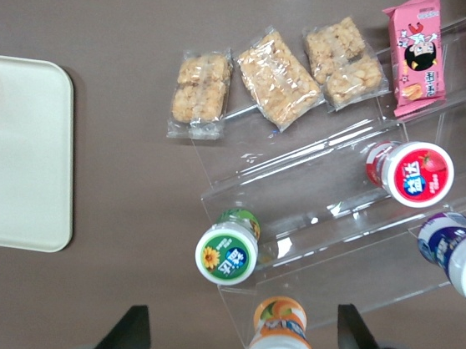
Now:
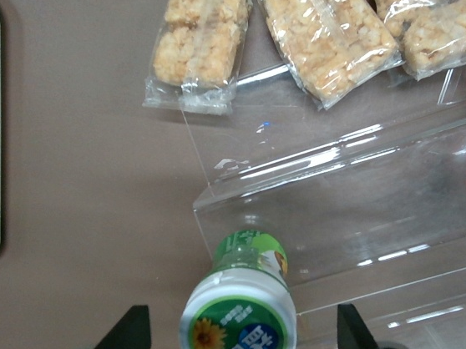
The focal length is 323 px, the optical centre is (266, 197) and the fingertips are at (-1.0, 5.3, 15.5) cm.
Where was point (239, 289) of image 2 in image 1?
[225, 230]
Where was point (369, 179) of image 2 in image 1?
[306, 173]
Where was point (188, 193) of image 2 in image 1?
[197, 192]
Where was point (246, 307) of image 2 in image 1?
[228, 239]
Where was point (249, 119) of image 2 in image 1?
[235, 141]
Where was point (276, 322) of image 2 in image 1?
[244, 247]
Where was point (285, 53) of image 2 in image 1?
[254, 98]
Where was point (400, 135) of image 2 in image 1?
[327, 145]
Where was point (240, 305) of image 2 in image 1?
[225, 238]
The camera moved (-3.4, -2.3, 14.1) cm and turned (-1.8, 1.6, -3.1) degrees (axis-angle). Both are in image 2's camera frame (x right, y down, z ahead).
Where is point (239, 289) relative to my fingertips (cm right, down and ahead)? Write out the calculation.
Same point in image 1: (225, 230)
Lens distortion: small
Corrected for the turn = (225, 230) rotated by (1.8, -1.6, 3.1) degrees = (214, 217)
Parallax in y = 217 - 289 = -72 px
Pixels from centre = 217 - 197 = 20 px
Depth = (focal length * move down - pixels from centre * move ahead) / parallax = (323 * (-2.3) - 20 * 14.1) / (-72) = (-742.9 - 282) / (-72) = -1024.9 / (-72) = 14.2 cm
Right of the camera = (x - centre x) * depth / focal length = (239 - 266) * 14.2 / 323 = -1.2 cm
Down from the camera = (y - centre y) * depth / focal length = (289 - 197) * 14.2 / 323 = 4.0 cm
Offset = (right, down, depth) - fingertips = (-1.2, 4.0, 14.2) - (-1.0, 5.3, 15.5) = (-0.2, -1.3, -1.3) cm
Would the fingertips close on that exact spot? maybe
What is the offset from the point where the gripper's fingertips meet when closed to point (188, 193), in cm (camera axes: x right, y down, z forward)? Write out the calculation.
Same point in image 1: (197, 192)
Lens distortion: small
Corrected for the turn = (197, 192) rotated by (1.8, -1.6, 3.1) degrees = (188, 178)
Parallax in y = 178 - 193 = -15 px
Pixels from centre = 178 - 197 = -19 px
Depth = (focal length * move down - pixels from centre * move ahead) / parallax = (323 * (-2.3) - (-19) * 14.1) / (-15) = (-742.9 - (-267.9)) / (-15) = -475 / (-15) = 31.7 cm
Right of the camera = (x - centre x) * depth / focal length = (188 - 266) * 31.7 / 323 = -7.7 cm
Down from the camera = (y - centre y) * depth / focal length = (193 - 197) * 31.7 / 323 = -0.4 cm
Offset = (right, down, depth) - fingertips = (-7.7, -0.4, 31.7) - (-1.0, 5.3, 15.5) = (-6.7, -5.7, 16.2) cm
Would the fingertips close on that exact spot? no
